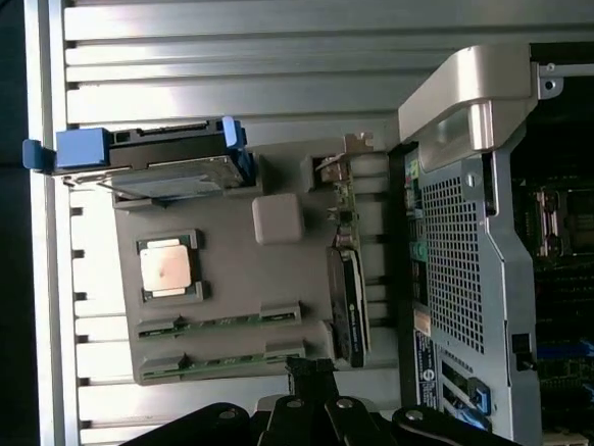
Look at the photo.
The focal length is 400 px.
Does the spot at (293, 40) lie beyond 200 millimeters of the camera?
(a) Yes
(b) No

(a)

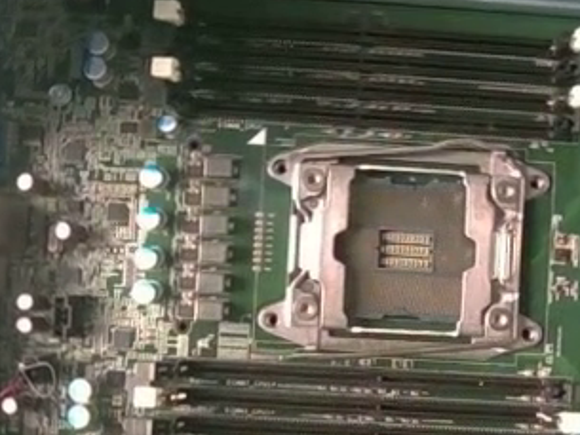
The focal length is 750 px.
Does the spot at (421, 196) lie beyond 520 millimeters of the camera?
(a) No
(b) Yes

(a)

